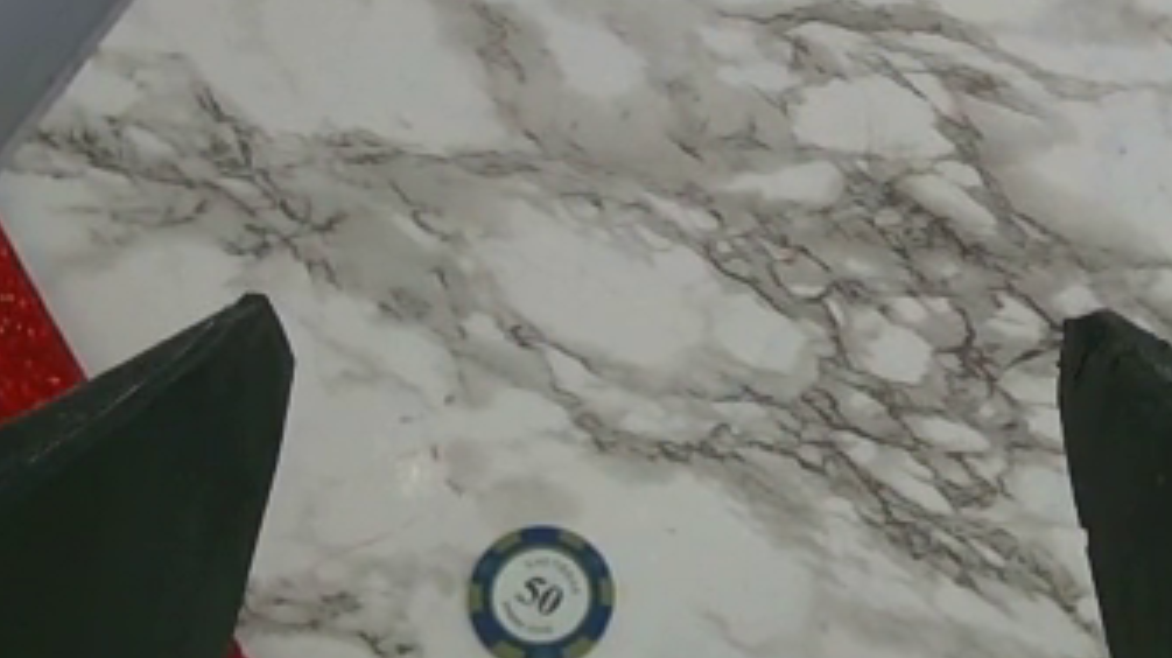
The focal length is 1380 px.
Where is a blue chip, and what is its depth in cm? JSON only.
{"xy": [544, 586], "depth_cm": 37.8}
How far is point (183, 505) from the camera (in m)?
0.122
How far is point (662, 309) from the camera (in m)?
0.438
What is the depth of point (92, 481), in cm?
10.4
